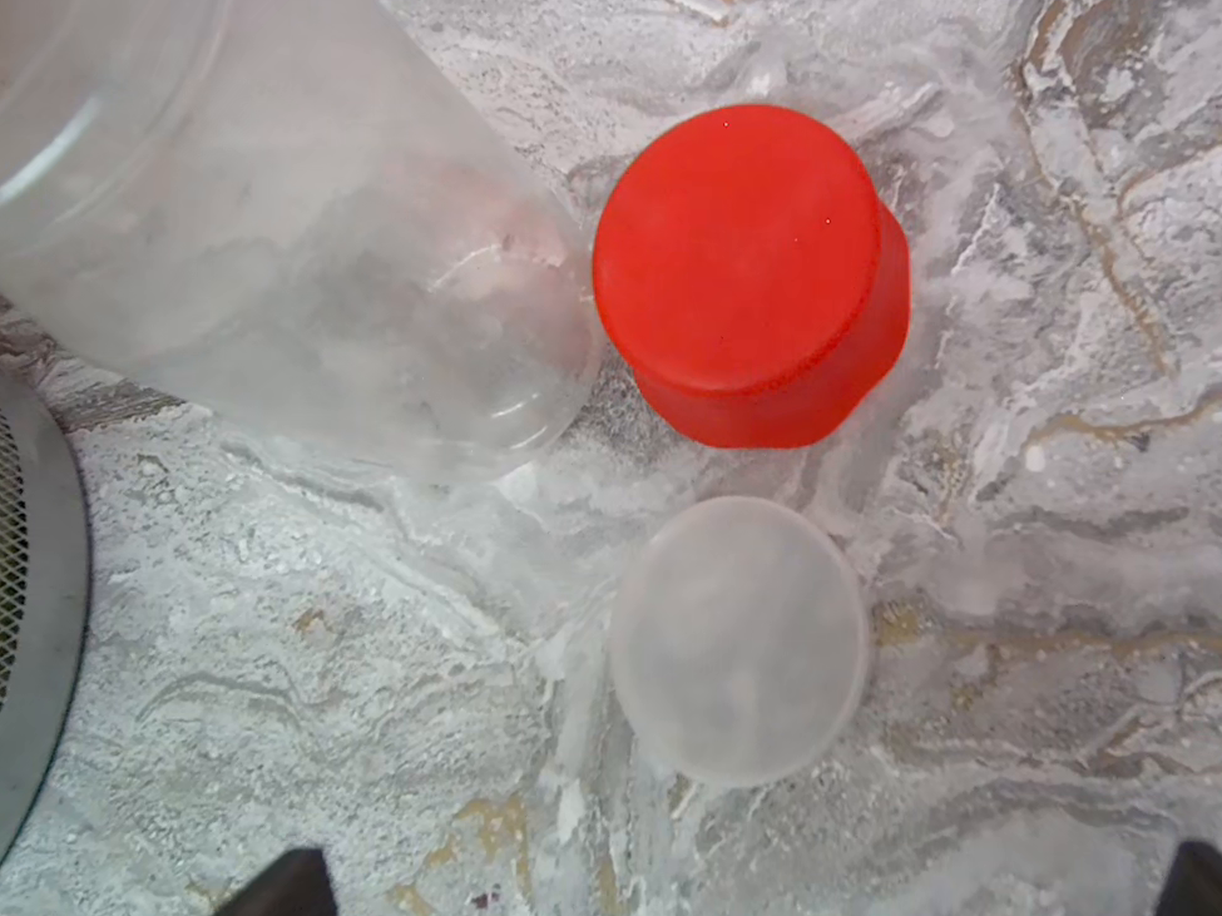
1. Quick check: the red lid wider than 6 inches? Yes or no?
No
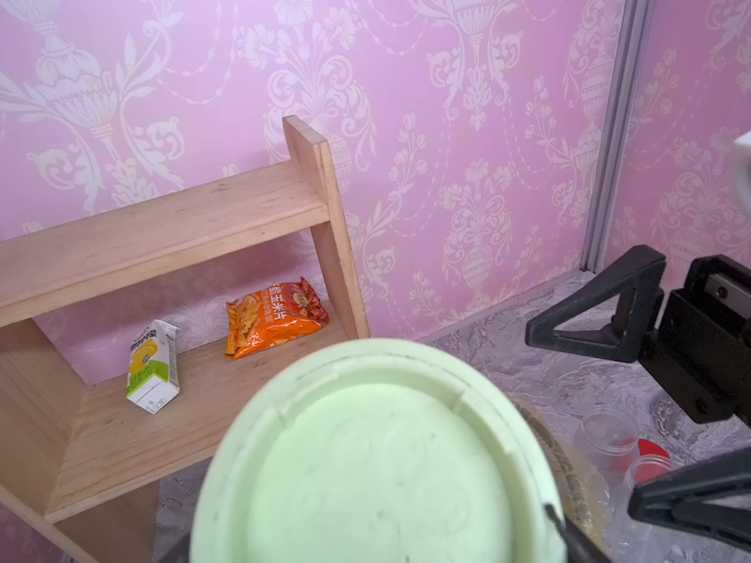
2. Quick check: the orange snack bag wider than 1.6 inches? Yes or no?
Yes
